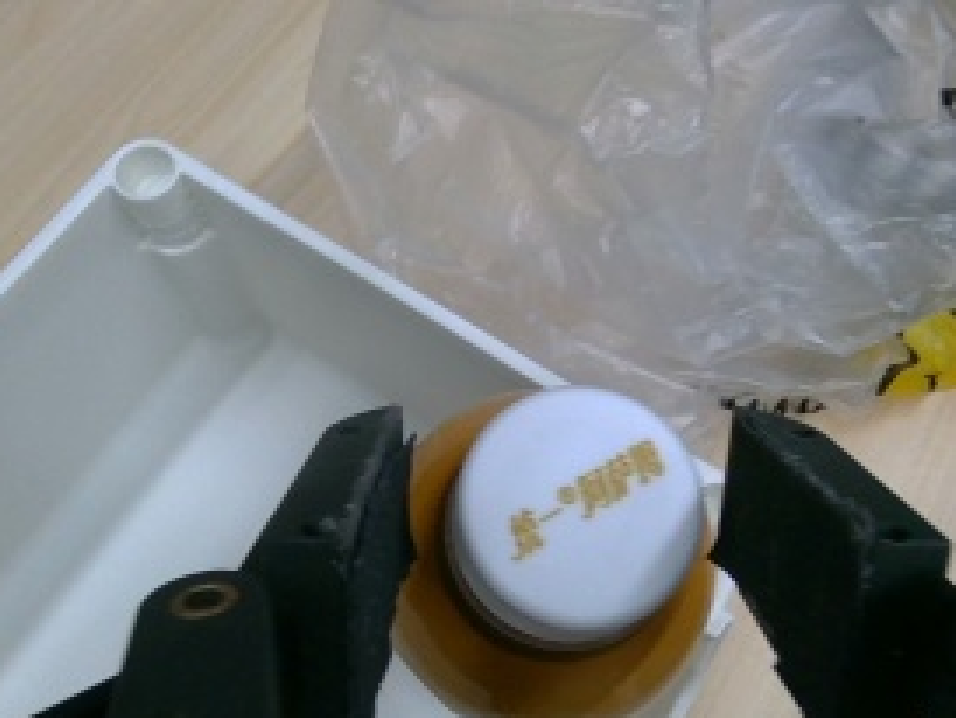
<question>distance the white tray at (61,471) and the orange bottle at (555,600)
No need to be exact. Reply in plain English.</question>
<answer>It comes to 0.22 metres.</answer>
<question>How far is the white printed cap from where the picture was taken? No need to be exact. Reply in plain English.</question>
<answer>It's roughly 0.09 metres from the lens.</answer>
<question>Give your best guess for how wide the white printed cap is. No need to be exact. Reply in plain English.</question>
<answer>0.03 metres wide.</answer>
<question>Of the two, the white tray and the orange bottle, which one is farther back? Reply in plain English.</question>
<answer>Looks like the white tray.</answer>
